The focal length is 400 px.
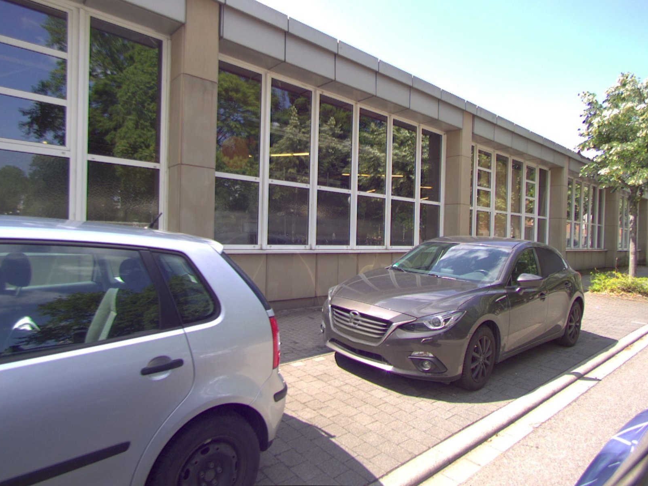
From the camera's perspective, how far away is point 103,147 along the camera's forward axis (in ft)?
71.0

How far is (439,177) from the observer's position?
11.4 m

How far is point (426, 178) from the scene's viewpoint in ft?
41.4

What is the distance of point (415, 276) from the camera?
455cm

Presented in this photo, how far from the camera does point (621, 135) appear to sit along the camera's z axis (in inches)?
416

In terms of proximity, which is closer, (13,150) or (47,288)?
(47,288)

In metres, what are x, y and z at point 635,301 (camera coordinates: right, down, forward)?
(7.57, 1.36, 10.26)

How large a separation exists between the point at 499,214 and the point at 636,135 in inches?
162

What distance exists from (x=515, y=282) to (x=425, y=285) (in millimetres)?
1055

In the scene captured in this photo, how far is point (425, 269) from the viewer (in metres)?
5.03

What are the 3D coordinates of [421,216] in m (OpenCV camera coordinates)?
(2.45, -0.66, 10.31)

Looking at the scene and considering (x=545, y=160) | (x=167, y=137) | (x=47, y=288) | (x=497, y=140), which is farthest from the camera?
(x=545, y=160)

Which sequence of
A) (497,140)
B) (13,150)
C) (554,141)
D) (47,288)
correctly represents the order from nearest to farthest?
1. (47,288)
2. (13,150)
3. (497,140)
4. (554,141)

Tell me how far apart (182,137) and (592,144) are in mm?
10471

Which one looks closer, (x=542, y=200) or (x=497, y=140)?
(x=497, y=140)

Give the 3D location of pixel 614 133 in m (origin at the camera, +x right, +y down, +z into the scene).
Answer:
(7.61, -2.77, 10.95)

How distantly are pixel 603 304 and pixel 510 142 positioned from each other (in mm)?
5302

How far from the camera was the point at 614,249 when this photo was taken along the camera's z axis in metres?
21.3

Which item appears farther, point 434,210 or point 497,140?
point 497,140

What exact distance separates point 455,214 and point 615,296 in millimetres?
4487

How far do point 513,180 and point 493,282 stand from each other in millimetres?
10863

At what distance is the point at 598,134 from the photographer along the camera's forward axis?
1078 centimetres

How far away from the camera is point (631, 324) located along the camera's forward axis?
744 centimetres
